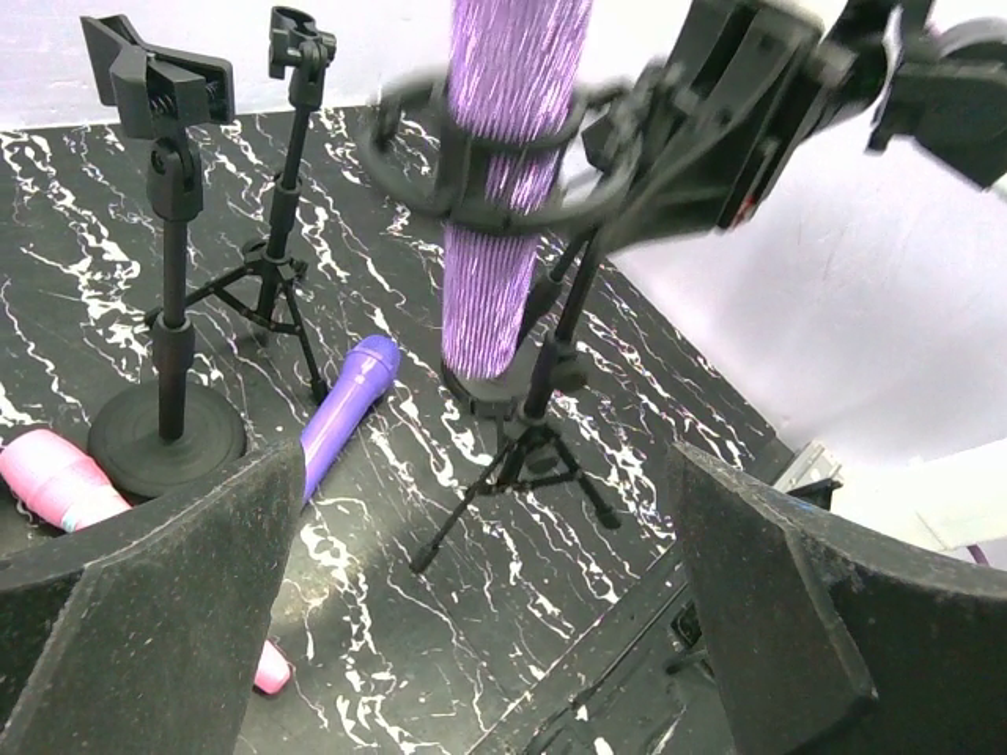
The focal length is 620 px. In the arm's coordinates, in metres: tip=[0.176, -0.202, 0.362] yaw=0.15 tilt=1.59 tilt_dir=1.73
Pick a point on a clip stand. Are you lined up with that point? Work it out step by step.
Clip stand: at (302, 47)
Where the gripper would land if lowered vertically: (271, 736)
Offset right in the image ≈ -0.096 m (measured in the arm's xy plane; from this camera angle, the point appears right of the landing spot)
Offset up in the image ≈ 0.318 m
Image right, in the arm's axes = (cos(yaw), sin(yaw)) = (cos(0.15), sin(0.15)) = (0.989, 0.149)
Image up, in the arm's axes = (-sin(yaw), cos(yaw)) = (-0.149, 0.989)
Move = offset right * image right + offset up * image up = -0.096 * (0.989, 0.149) + 0.318 * (-0.149, 0.989) = (-0.142, 0.300) m
Goal = tip + move = (0.176, -0.202) + (-0.142, 0.300) = (0.034, 0.098) m
Distance to move = sqrt((-0.142)^2 + 0.300^2) = 0.332 m
Lined up (within 0.02 m)? 0.332 >= 0.02, so no
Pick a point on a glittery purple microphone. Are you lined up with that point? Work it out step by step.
Glittery purple microphone: at (515, 47)
Where the gripper would land if lowered vertically: (271, 736)
Offset right in the image ≈ -0.012 m (measured in the arm's xy plane; from this camera angle, the point appears right of the landing spot)
Offset up in the image ≈ 0.113 m
Image right, in the arm's axes = (cos(yaw), sin(yaw)) = (cos(0.15), sin(0.15)) = (0.989, 0.149)
Image up, in the arm's axes = (-sin(yaw), cos(yaw)) = (-0.149, 0.989)
Move = offset right * image right + offset up * image up = -0.012 * (0.989, 0.149) + 0.113 * (-0.149, 0.989) = (-0.029, 0.110) m
Goal = tip + move = (0.176, -0.202) + (-0.029, 0.110) = (0.147, -0.092) m
Distance to move = sqrt((-0.029)^2 + 0.110^2) = 0.114 m
Lined up (within 0.02 m)? 0.114 >= 0.02, so no
